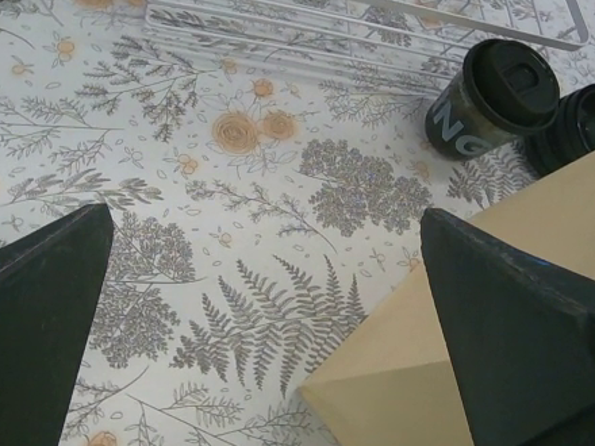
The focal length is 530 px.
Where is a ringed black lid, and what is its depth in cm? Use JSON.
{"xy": [510, 77], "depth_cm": 43.2}
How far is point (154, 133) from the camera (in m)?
0.43
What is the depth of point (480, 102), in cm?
42.4
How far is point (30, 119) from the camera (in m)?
0.40
